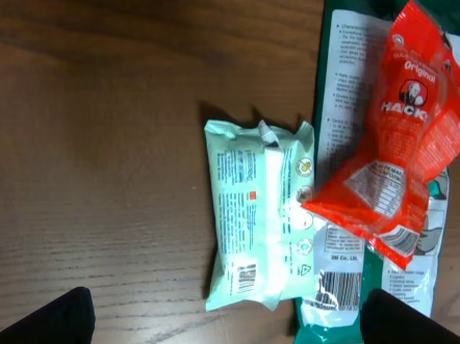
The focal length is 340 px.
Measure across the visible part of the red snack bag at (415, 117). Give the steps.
Actual span ≈ 14.6 cm
Edge pixels: (351, 232), (451, 53)
Apparent span = √((451 - 351)² + (232 - 53)²) = 205 px
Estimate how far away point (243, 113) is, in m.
0.242
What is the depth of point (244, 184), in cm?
21.9
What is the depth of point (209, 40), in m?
0.230
